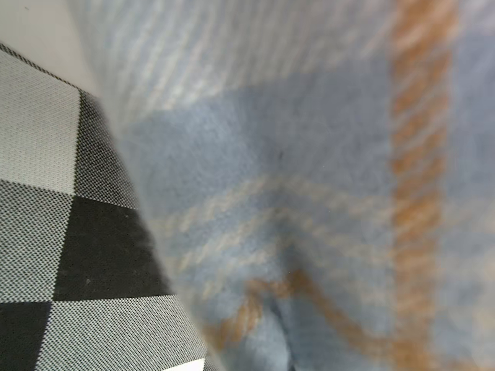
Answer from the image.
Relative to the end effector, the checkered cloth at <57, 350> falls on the left.
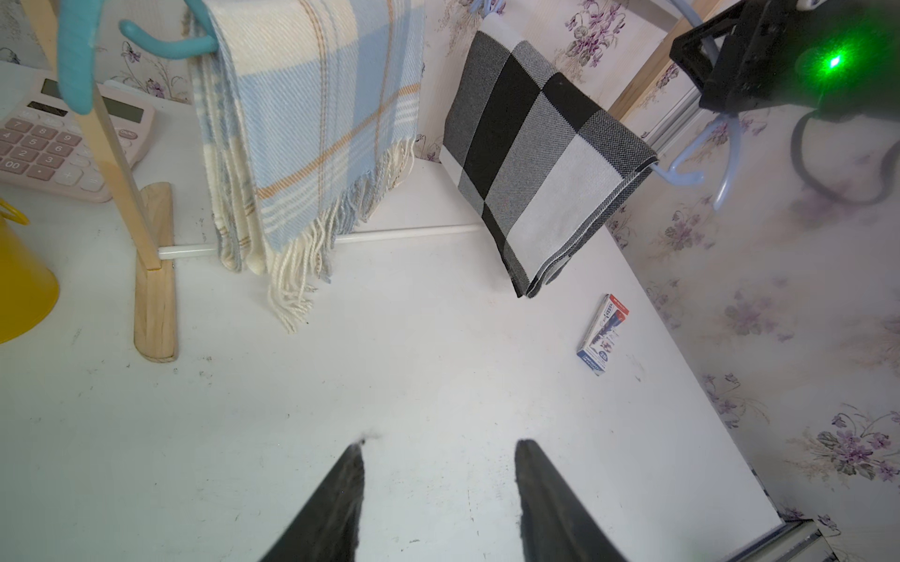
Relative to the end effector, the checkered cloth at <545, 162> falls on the right.
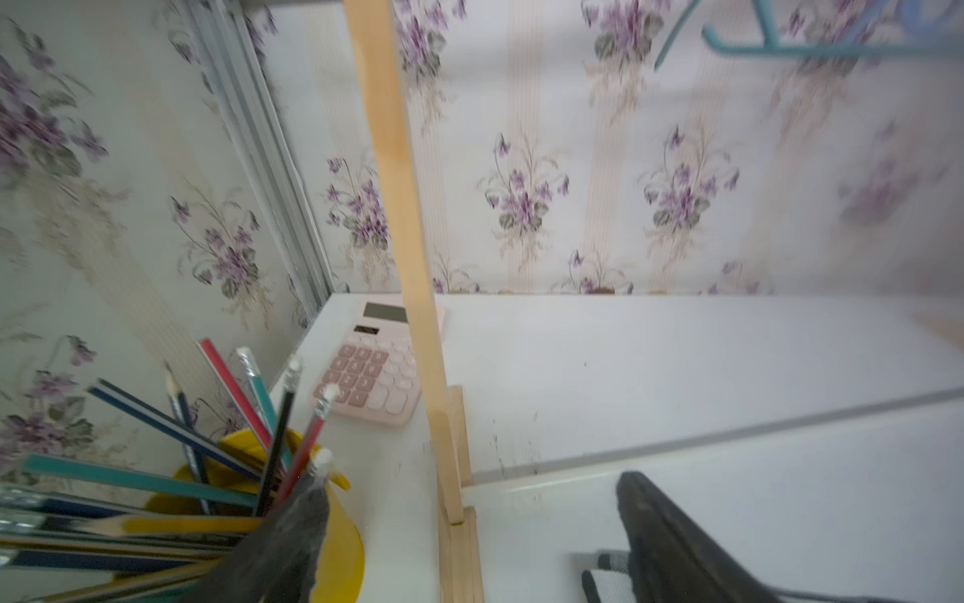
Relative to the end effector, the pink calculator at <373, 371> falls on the left.
